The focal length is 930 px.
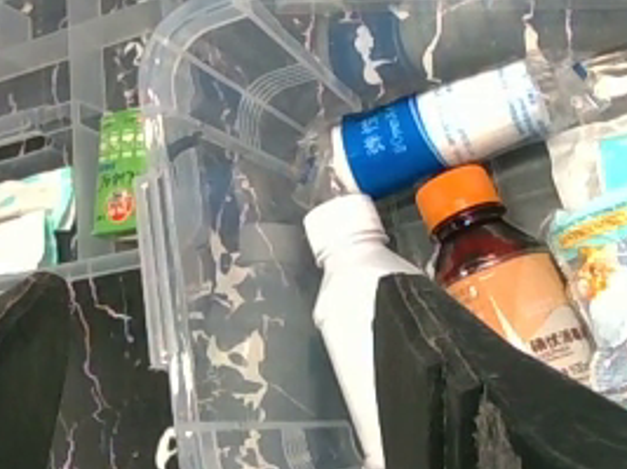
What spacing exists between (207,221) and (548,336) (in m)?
0.118

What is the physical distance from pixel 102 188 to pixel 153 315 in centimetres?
15.1

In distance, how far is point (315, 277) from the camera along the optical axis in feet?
1.225

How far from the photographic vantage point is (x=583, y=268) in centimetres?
31.2

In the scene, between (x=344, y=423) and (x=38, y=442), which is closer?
(x=38, y=442)

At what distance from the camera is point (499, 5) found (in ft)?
1.031

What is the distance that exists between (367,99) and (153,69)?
108mm

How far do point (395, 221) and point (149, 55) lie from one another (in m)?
0.133

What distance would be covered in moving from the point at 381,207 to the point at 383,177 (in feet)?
0.091

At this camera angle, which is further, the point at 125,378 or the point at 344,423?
the point at 125,378

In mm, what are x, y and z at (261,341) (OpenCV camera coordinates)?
(-18, 36, 320)

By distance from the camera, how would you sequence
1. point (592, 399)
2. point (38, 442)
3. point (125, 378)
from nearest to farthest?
point (592, 399) < point (38, 442) < point (125, 378)

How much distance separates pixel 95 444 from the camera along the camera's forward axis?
16.62 inches

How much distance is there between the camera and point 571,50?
36.1 centimetres

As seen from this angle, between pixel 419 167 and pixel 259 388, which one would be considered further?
pixel 419 167

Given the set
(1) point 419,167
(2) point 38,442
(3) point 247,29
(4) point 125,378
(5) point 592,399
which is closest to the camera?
(5) point 592,399

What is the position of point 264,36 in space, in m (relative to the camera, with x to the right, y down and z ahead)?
(-0.017, -0.067, 0.308)

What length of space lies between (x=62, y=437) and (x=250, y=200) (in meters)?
0.173

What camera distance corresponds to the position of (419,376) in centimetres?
11.0

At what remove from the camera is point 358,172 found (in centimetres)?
36.0

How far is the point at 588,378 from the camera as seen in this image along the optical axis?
307 mm

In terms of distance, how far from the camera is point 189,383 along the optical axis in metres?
0.271

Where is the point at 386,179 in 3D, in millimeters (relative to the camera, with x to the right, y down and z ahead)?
(28, -22, 360)
